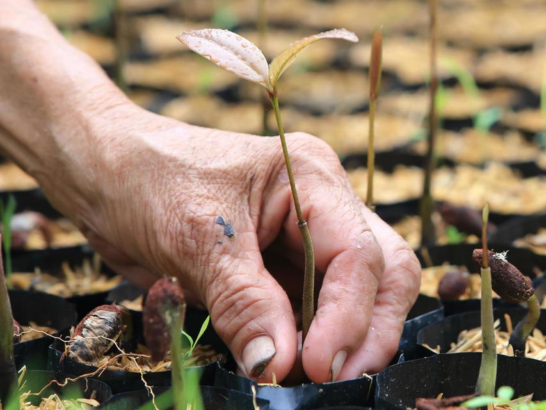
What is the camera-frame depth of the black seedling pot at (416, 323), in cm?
83.8
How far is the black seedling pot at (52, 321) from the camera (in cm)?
85.1
